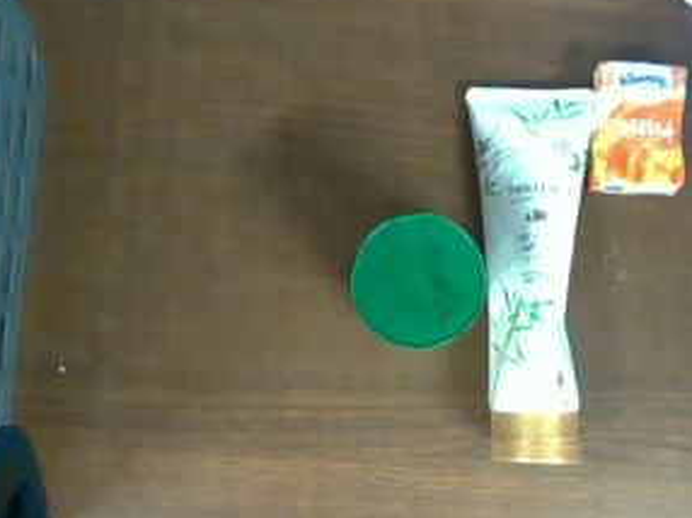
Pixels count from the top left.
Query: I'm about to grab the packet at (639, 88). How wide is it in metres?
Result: approximately 0.048 metres
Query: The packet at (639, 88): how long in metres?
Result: approximately 0.076 metres
